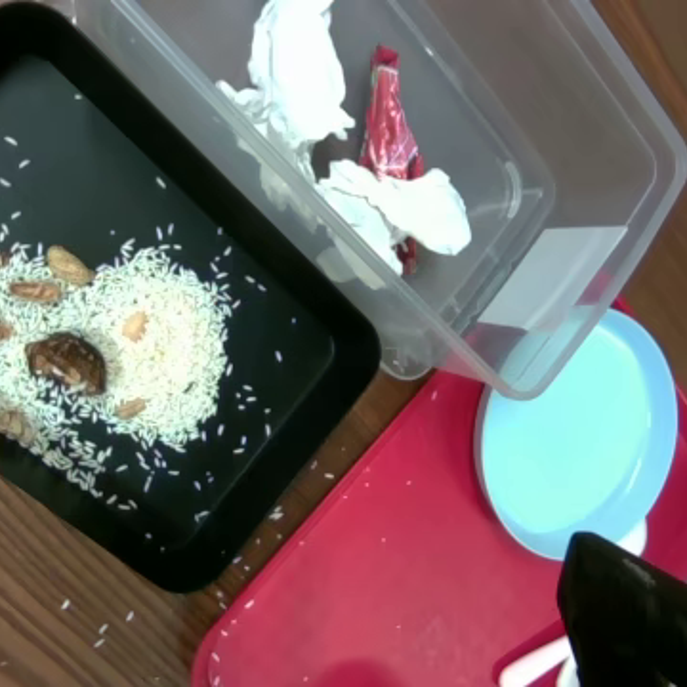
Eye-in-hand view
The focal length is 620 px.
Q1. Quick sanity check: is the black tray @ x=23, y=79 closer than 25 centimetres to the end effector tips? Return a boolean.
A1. false

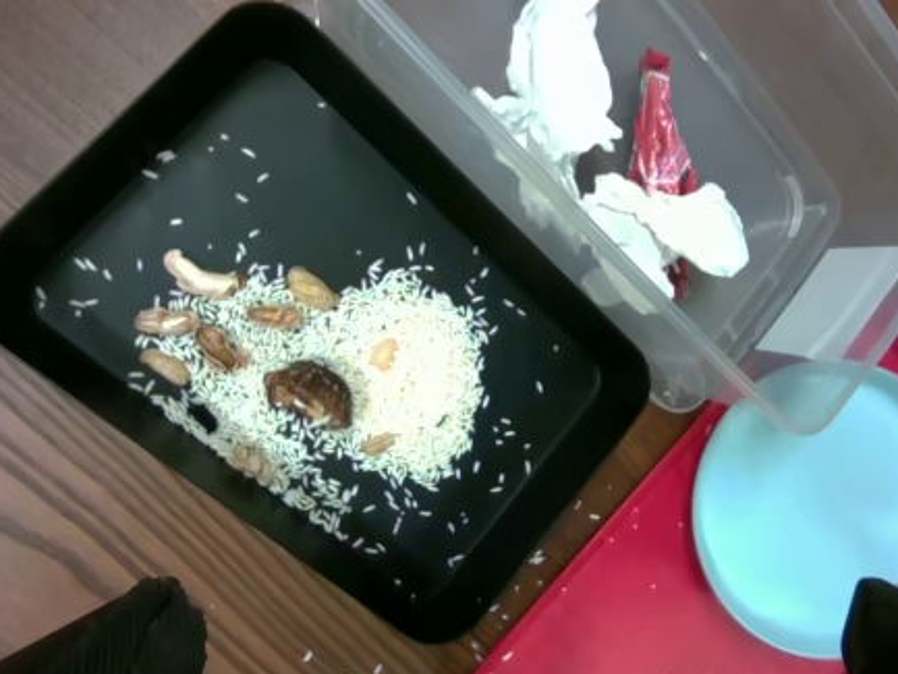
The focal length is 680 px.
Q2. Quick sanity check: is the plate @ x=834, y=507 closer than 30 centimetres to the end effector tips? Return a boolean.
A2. false

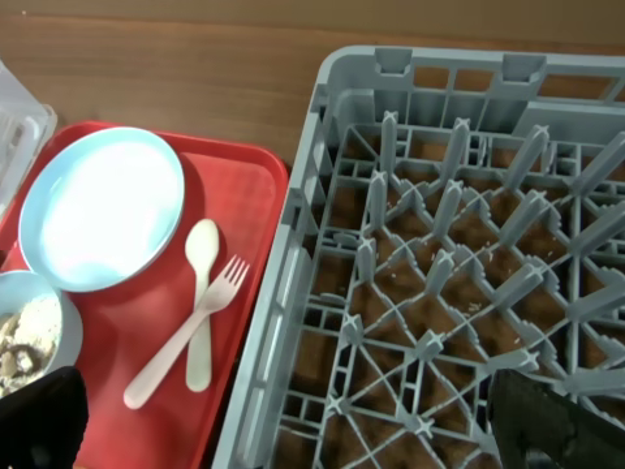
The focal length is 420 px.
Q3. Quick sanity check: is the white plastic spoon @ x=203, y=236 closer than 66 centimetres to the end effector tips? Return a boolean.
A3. true

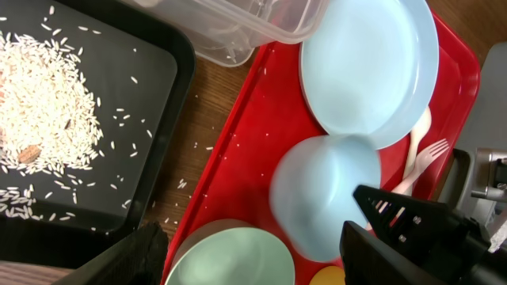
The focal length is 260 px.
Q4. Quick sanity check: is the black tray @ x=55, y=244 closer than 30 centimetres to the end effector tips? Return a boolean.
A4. true

